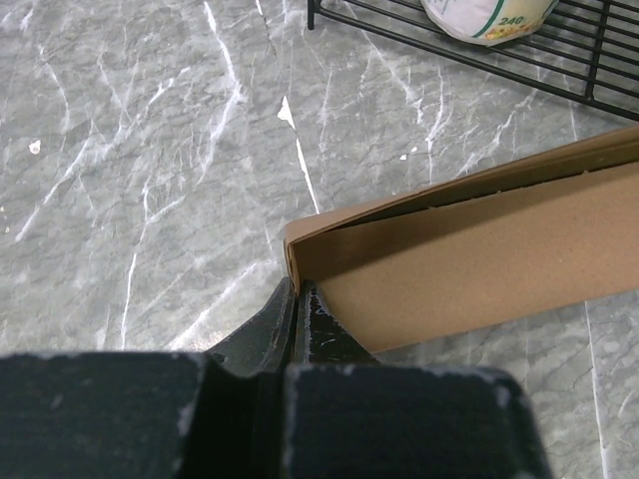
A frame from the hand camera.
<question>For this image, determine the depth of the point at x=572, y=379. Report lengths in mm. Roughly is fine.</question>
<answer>Close to 231 millimetres.</answer>
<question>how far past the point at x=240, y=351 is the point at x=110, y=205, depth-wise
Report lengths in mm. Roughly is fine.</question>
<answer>The point at x=110, y=205 is farther by 178 millimetres.</answer>
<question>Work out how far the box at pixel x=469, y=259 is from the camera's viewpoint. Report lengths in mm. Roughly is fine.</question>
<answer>Its depth is about 169 millimetres.</answer>
